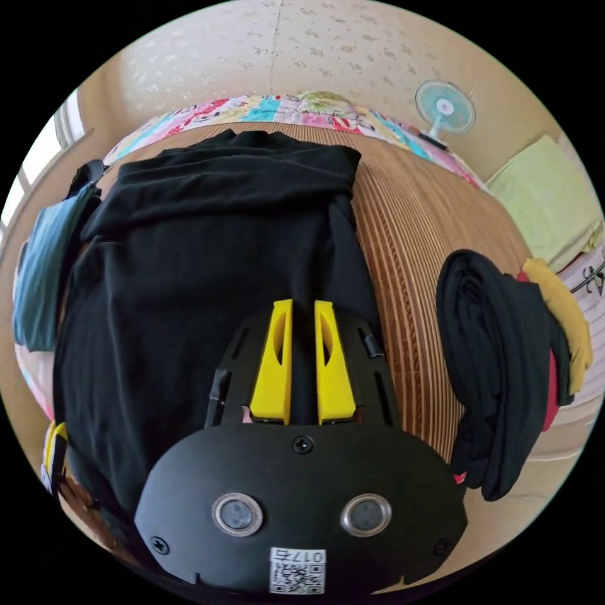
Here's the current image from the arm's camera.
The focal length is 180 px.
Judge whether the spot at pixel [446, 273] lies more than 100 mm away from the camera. Yes
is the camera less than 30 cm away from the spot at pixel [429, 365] Yes
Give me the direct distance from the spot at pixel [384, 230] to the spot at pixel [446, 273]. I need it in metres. Just about 0.115 m.
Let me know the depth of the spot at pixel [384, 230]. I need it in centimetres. The spot at pixel [384, 230] sits about 24.4 cm away.
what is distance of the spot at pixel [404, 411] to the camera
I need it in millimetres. It's about 155 mm away.
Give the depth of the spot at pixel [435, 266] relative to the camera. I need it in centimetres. Roughly 23.1 cm.
